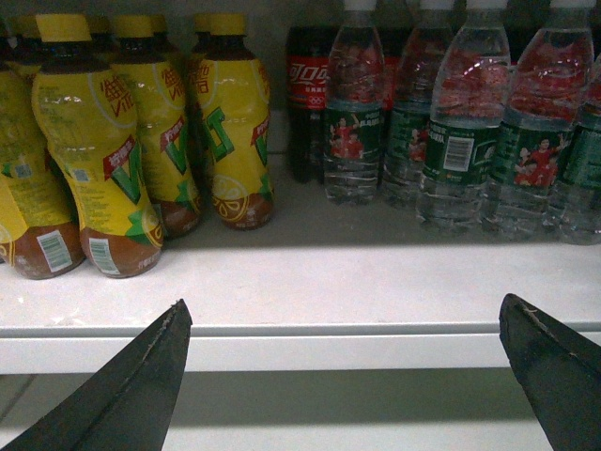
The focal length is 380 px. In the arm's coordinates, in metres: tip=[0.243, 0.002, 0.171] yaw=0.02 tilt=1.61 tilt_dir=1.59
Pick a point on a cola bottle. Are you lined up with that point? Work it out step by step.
Cola bottle: at (305, 94)
Going straight down, the gripper lands: below the image
Error right in the image ≈ -0.009 m
Error up in the image ≈ 0.399 m
Image right, in the arm's axes = (cos(yaw), sin(yaw)) = (cos(0.02), sin(0.02)) = (1.000, 0.020)
Image up, in the arm's axes = (-sin(yaw), cos(yaw)) = (-0.020, 1.000)
Move = error right × image right + error up × image up = -0.009 × (1.000, 0.020) + 0.399 × (-0.020, 1.000) = (-0.017, 0.399) m
Target = tip + move = (0.243, 0.002) + (-0.017, 0.399) = (0.226, 0.401) m
Distance to move = √((-0.017)² + 0.399²) = 0.399 m
Lined up (within 0.02 m)? 0.399 ≥ 0.02, so no
